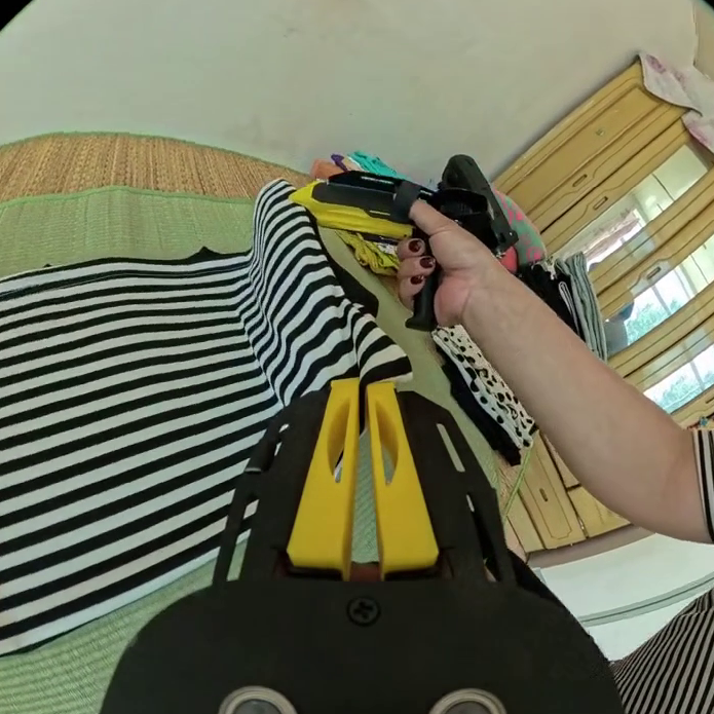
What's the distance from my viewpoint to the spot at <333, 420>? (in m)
0.101
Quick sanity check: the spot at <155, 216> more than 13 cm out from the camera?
Yes
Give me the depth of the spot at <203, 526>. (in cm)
16.6
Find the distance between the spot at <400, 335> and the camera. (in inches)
20.6
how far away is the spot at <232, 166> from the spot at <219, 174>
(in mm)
70
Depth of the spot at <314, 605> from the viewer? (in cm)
4.2
